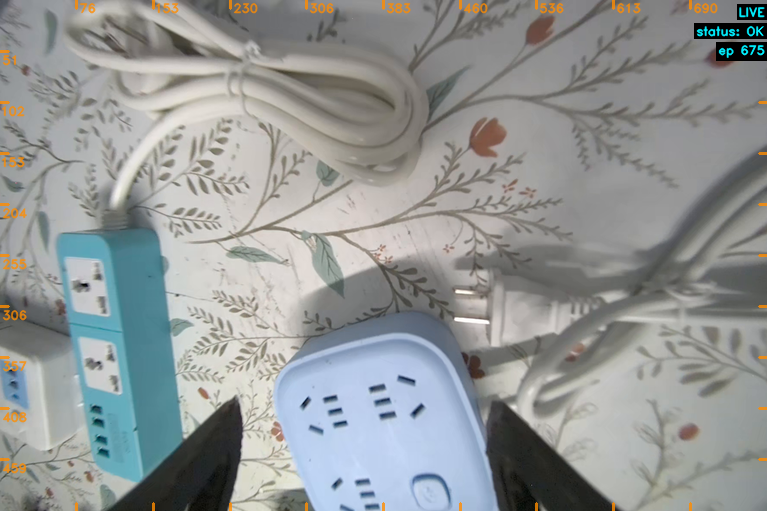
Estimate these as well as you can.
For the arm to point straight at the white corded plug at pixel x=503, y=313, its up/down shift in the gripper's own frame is 1.0 cm up.
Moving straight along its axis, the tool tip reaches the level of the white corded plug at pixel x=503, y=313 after 3.7 cm.
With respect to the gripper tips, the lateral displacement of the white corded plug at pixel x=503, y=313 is 6.1 cm to the right.
